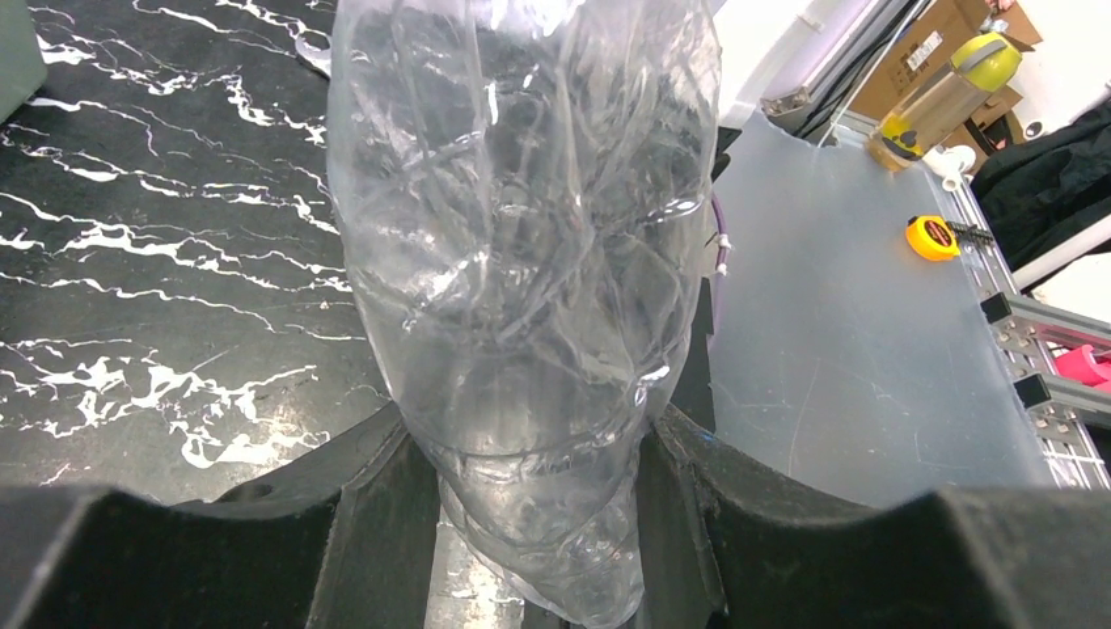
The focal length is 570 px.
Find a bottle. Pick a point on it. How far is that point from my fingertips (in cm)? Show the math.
Where the fingertips would meet: at (536, 387), depth: about 14.9 cm
Bottle: at (938, 105), depth: about 67.9 cm
Ahead = object depth - fingertip depth = 67.9 - 14.9 = 53.0 cm
Right of the fingertips: about 48.0 cm
Down from the fingertips: about -27.8 cm
Total distance = sqrt(ahead^2 + right^2 + down^2) = sqrt(53.0^2 + 48.0^2 + (-27.8)^2) = 76.7 cm
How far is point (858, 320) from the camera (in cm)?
58.5
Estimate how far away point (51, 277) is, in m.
0.357
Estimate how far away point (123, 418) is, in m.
0.329
